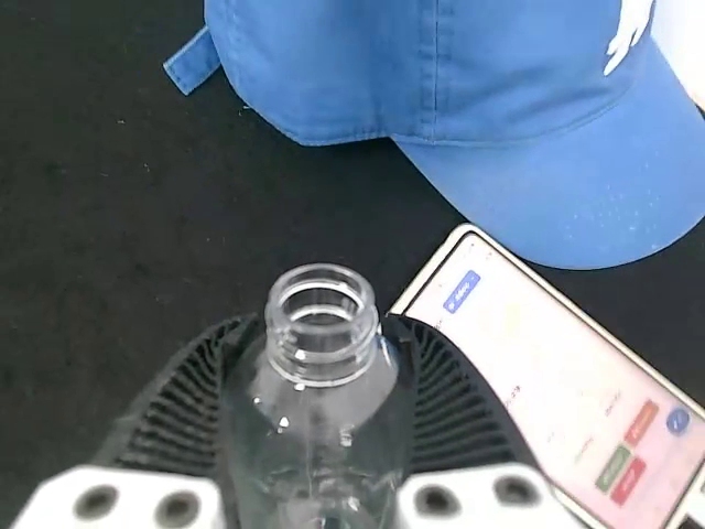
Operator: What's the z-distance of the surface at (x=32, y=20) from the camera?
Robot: roughly 24.5cm
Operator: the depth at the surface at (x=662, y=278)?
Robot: roughly 25.0cm
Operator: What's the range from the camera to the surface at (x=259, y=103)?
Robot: roughly 22.6cm
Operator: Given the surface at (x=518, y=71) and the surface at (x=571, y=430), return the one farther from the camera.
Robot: the surface at (x=571, y=430)
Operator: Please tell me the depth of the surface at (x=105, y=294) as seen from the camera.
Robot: roughly 22.6cm
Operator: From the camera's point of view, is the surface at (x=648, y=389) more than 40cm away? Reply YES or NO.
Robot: NO
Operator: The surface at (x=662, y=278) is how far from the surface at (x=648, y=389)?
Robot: roughly 5.6cm
